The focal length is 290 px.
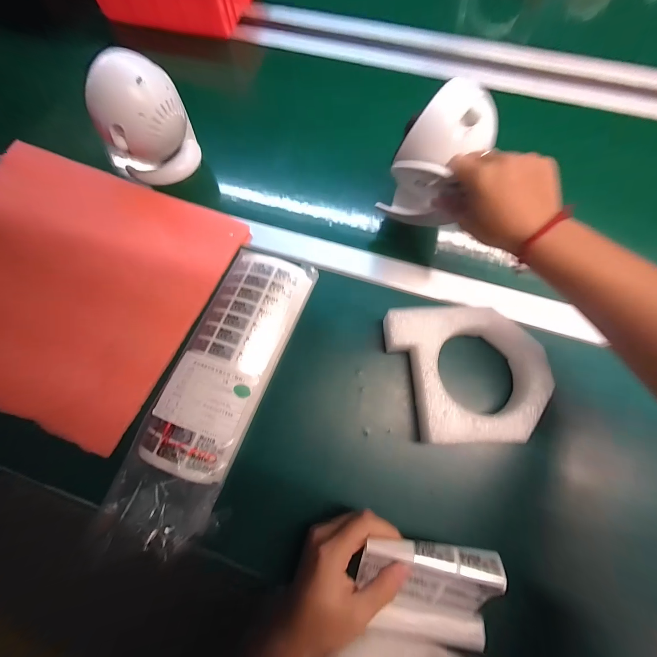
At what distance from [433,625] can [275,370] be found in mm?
282

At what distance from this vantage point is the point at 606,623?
0.933ft

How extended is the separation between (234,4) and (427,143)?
0.587 m

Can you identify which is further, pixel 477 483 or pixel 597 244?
pixel 477 483

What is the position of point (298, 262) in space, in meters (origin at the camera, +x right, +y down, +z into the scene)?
(-0.041, -0.091, 0.397)

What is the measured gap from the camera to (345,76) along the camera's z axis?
0.623m

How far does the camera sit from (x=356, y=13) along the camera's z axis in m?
0.954

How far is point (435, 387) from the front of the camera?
0.306 metres

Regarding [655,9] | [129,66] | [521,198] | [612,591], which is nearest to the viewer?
[521,198]

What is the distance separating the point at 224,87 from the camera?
1.818ft

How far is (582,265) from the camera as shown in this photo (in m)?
0.238

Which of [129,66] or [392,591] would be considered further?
[129,66]

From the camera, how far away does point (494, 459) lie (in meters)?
0.411

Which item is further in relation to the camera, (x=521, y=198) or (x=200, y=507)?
(x=200, y=507)

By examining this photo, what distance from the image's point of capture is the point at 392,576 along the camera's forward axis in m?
0.230

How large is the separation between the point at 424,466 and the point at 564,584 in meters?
0.182

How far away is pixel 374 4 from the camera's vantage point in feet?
3.094

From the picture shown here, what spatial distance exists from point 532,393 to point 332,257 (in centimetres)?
31.7

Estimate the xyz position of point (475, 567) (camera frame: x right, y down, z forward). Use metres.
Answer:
(0.113, 0.183, 0.221)

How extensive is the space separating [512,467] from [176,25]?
98.0 cm

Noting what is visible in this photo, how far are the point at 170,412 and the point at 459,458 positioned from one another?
0.399 meters

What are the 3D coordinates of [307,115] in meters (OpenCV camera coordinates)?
(-0.046, -0.478, 0.645)

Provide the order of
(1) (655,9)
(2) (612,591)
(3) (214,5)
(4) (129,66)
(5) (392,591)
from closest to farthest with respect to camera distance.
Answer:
(5) (392,591)
(2) (612,591)
(4) (129,66)
(3) (214,5)
(1) (655,9)
